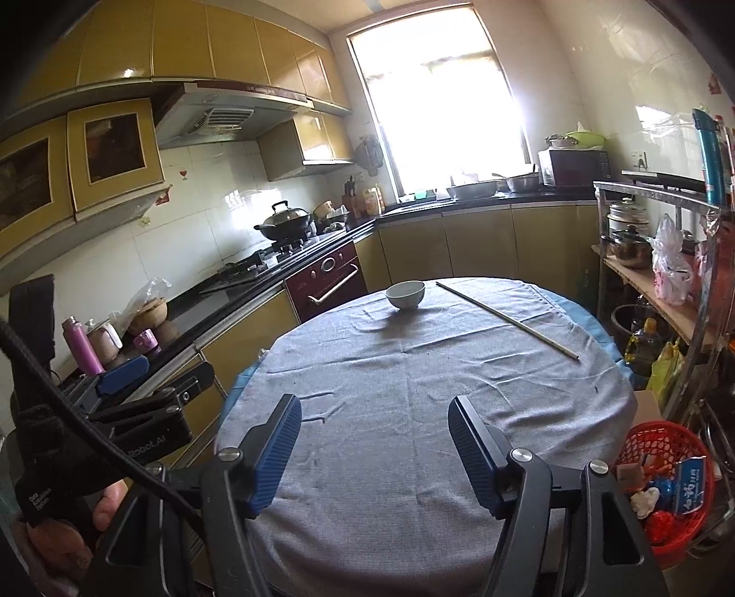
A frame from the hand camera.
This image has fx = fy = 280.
Prompt: Depth reading at the surface at (605, 286)? [millimeters]
Response: 852 mm

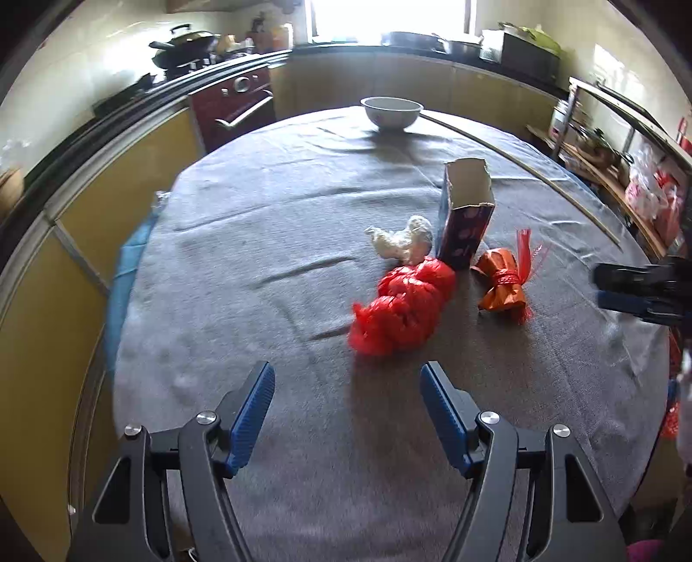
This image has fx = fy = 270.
Prompt: Depth reading at the surface at (417, 258)? [millimeters]
Response: 209 mm

